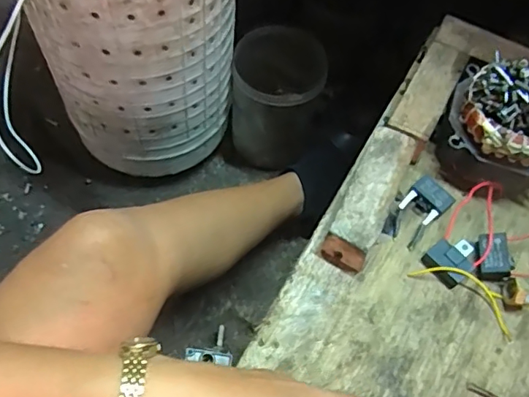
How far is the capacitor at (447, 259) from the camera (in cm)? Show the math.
Edge pixels: (471, 243), (437, 278)
Actual span ≈ 4.1 cm
Apparent span = √((471 - 437)² + (278 - 243)²) = 49 px
Focal length ≈ 510 px
Distance = focal length · actual span / apparent span = 510 · 4.1 / 49 = 42.7 cm
